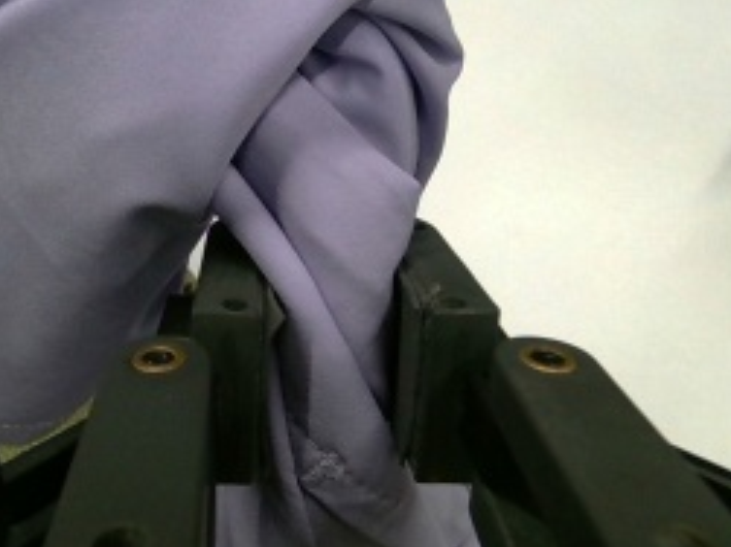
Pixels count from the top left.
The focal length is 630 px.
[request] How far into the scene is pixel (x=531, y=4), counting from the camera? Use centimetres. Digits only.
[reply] 48.2
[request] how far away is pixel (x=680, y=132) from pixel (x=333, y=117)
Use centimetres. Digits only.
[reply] 39.1
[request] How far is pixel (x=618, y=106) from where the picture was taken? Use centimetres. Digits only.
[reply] 43.0
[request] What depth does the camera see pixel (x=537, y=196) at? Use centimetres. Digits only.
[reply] 39.2
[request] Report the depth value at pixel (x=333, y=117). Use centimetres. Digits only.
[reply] 8.8
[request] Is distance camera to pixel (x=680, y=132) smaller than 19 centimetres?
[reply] No
